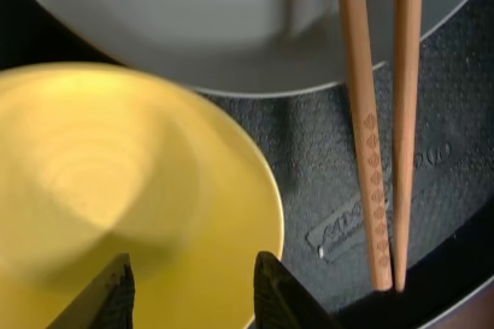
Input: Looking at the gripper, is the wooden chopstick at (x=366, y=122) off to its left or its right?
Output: right
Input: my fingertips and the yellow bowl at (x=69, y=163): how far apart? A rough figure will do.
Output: 0.07 meters
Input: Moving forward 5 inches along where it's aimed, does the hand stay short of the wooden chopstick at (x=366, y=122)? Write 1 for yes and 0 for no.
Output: 0
